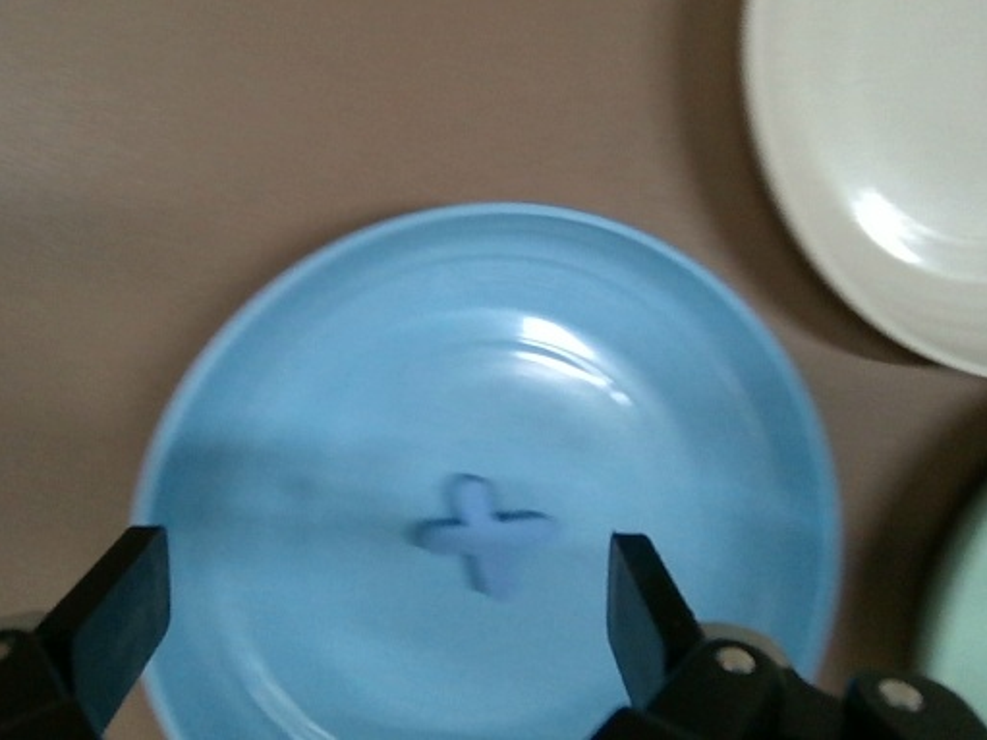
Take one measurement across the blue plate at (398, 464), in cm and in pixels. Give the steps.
Actual size ≈ 19.3 cm
Edge pixels: (143, 472), (831, 472)
Size in pixels = 831 - 143 = 688 px
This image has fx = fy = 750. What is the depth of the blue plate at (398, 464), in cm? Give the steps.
Depth = focal length * actual size / size in pixels = 750 * 19.3 / 688 = 21.0 cm
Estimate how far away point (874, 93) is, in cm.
24.2
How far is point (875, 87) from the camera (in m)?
0.24
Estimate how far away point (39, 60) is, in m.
0.21
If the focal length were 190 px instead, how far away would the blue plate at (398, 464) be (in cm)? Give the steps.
Depth = focal length * actual size / size in pixels = 190 * 19.3 / 688 = 5.3 cm
